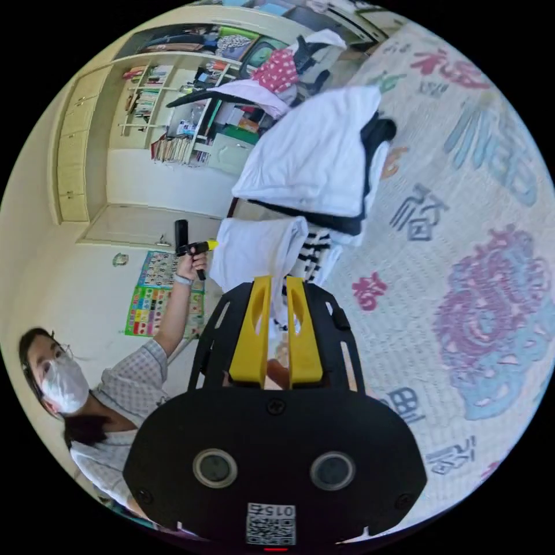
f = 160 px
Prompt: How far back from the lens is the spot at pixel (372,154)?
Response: 12.9cm

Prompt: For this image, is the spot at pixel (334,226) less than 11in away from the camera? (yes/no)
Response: yes

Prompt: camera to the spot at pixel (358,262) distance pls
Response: 17.8cm

